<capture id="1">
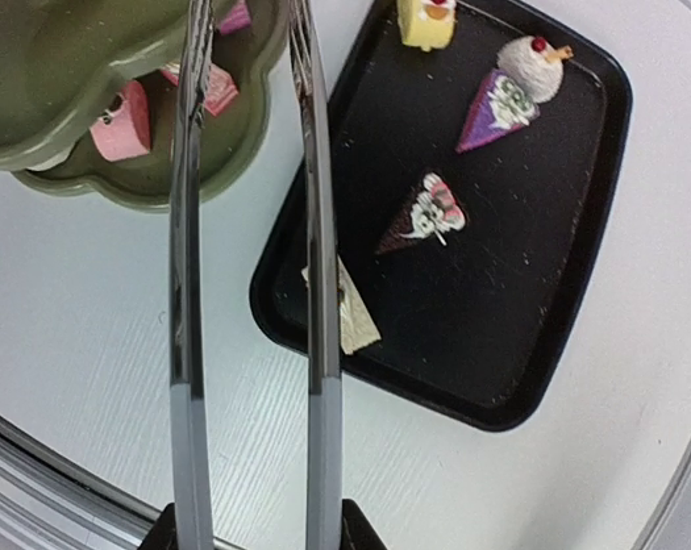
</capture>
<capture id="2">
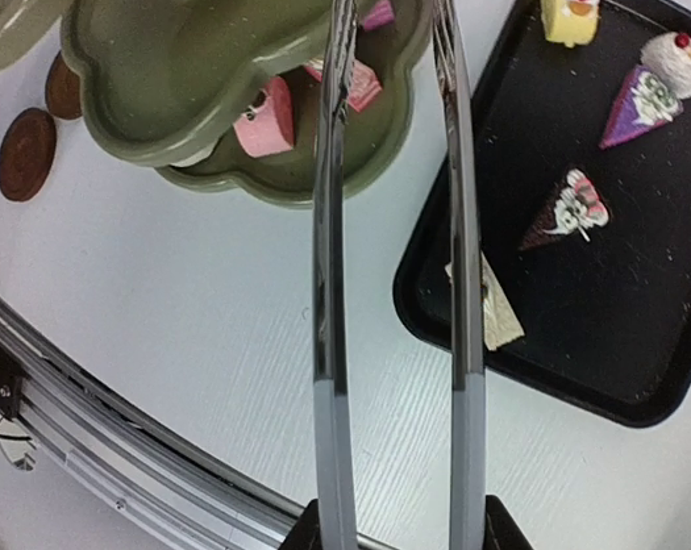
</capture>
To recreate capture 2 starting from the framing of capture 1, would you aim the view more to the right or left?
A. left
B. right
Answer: A. left
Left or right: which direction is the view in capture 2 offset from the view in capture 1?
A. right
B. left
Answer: B. left
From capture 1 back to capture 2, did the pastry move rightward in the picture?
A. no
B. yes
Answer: B. yes
